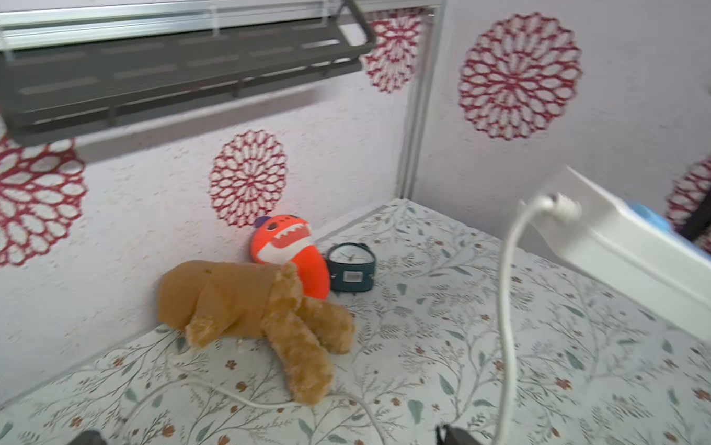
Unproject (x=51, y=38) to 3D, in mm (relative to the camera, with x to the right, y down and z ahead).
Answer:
(-295, -170, 301)

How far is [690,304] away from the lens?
0.670 feet

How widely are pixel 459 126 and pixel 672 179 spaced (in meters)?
0.370

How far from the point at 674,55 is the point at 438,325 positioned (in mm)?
505

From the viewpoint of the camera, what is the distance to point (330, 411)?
1.456ft

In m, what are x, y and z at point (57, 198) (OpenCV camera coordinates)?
(-0.374, -0.030, 0.380)

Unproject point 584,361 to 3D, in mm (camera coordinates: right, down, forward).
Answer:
(311, 186, 561)

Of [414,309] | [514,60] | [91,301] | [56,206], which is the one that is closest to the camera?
[56,206]

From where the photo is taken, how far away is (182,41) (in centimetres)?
38.6

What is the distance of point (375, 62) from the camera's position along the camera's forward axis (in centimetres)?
71.9

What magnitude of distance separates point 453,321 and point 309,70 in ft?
1.384

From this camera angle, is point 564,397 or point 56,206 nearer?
point 56,206

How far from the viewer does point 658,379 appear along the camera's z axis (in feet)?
1.809

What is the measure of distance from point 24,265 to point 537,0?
0.915 m

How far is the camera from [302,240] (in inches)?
24.43

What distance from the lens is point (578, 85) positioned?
0.731 meters

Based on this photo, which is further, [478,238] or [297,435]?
[478,238]

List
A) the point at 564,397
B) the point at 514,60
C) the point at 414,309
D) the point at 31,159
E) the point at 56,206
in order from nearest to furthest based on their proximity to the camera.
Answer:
the point at 31,159, the point at 56,206, the point at 564,397, the point at 414,309, the point at 514,60

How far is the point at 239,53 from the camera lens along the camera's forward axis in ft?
1.361

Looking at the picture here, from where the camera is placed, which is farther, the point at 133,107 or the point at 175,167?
the point at 175,167

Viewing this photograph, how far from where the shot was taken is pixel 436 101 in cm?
92.3

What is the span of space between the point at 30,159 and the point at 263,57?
0.980 ft

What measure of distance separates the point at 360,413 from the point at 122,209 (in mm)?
416
